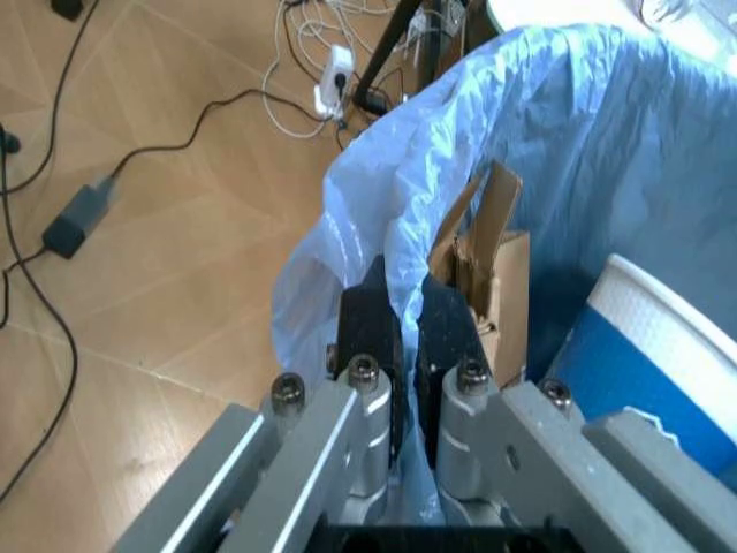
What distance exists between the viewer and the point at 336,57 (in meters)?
1.161

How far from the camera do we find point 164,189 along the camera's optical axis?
36.66 inches

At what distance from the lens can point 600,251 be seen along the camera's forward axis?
0.636ft

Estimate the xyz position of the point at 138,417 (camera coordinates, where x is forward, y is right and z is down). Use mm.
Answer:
(740, -456, 207)

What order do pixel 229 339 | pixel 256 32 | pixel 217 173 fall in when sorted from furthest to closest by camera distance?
pixel 256 32 > pixel 217 173 > pixel 229 339

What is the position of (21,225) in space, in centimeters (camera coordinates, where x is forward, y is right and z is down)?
(77.2, -72.2, -8.5)

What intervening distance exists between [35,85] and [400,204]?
1167 mm

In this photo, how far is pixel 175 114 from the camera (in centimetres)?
102.2

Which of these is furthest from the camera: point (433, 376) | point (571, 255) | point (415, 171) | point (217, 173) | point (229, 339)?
point (217, 173)

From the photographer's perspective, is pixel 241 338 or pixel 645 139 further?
pixel 241 338

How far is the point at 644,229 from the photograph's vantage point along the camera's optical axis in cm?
17.9

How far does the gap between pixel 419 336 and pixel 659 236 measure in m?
0.149

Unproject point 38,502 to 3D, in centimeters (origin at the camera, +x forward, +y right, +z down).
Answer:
(63.9, -56.6, 28.9)

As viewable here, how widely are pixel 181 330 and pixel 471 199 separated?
2.709 feet

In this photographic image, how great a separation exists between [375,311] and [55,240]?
931mm

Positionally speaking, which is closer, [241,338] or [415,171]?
[415,171]

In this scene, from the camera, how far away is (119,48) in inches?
40.20

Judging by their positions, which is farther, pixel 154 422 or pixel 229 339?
pixel 229 339

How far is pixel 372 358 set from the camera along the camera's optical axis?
0.088 m

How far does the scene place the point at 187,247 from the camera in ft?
2.967

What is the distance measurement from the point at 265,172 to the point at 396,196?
1036 mm

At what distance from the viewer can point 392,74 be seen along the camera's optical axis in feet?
4.904

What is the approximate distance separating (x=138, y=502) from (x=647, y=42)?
860 millimetres
